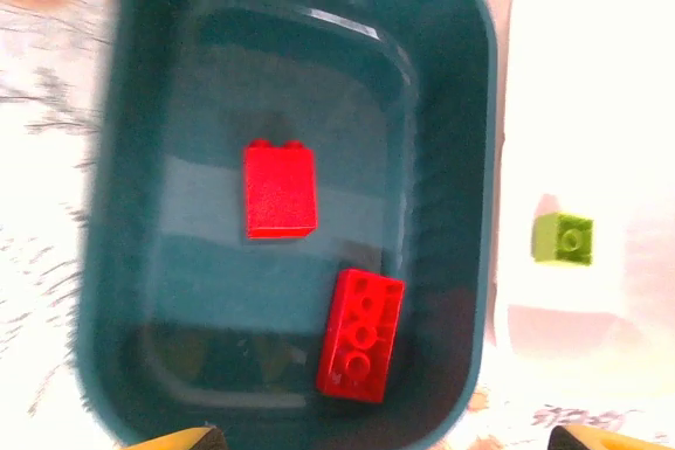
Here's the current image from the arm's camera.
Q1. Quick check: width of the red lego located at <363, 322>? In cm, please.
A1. about 3.4 centimeters

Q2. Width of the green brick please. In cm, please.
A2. about 3.7 centimeters

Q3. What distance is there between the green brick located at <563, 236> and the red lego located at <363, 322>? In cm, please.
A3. about 14.3 centimeters

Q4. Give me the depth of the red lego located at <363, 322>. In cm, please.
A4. about 23.4 centimeters

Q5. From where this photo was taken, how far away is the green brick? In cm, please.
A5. about 28.6 centimeters

